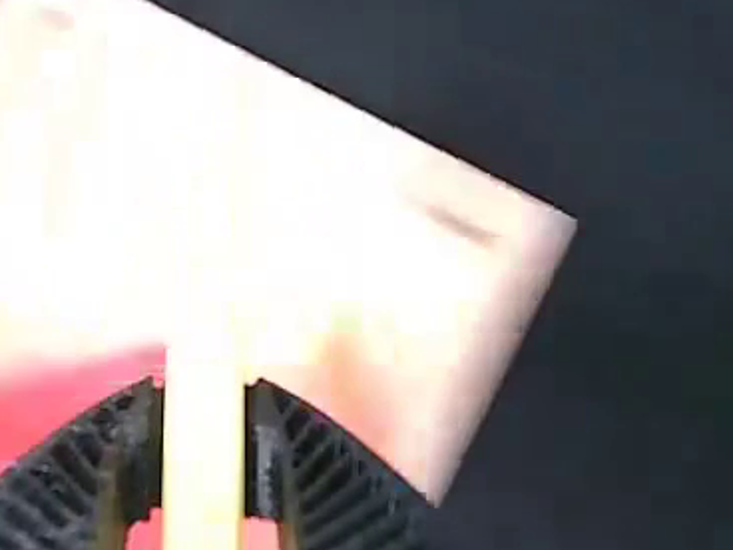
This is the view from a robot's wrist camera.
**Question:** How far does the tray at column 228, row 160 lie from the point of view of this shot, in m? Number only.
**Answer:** 0.201

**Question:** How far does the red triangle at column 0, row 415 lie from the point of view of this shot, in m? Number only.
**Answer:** 0.204

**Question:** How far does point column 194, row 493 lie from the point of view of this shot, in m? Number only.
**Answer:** 0.120

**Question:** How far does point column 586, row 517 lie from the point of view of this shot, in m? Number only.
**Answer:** 0.210

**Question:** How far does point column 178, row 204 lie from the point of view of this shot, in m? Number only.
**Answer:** 0.201

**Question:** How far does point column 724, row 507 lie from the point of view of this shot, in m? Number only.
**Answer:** 0.210

